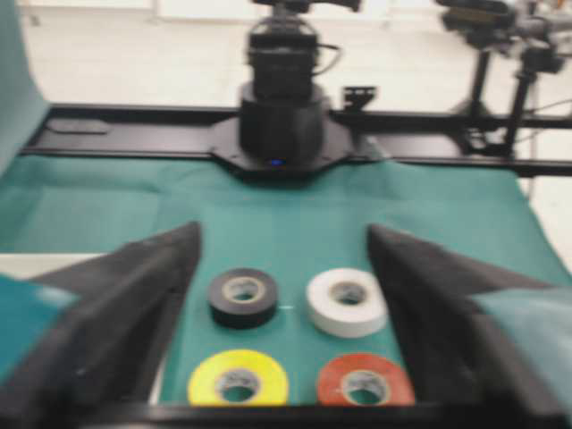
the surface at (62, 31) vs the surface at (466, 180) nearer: The surface at (466, 180)
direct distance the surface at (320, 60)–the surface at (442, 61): 3.02 m
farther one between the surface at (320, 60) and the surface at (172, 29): The surface at (172, 29)
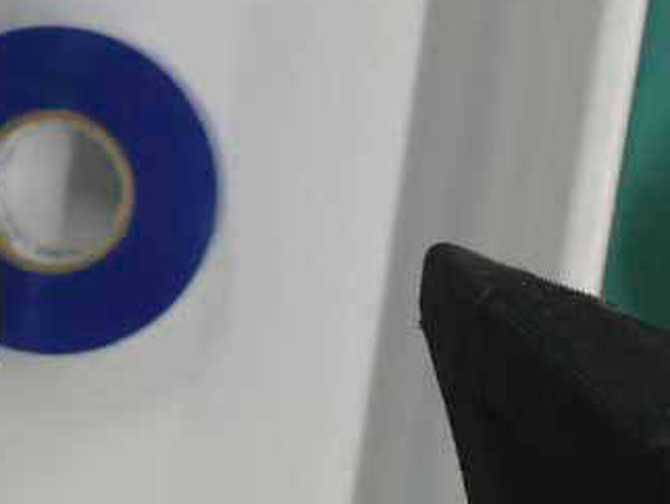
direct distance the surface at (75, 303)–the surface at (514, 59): 0.11 m
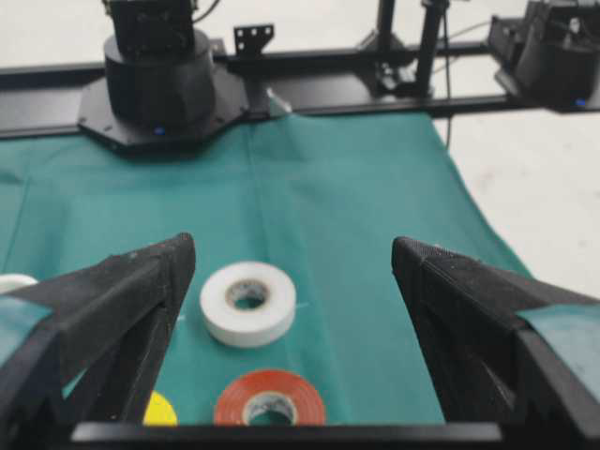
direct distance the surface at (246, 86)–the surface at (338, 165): 0.21 m
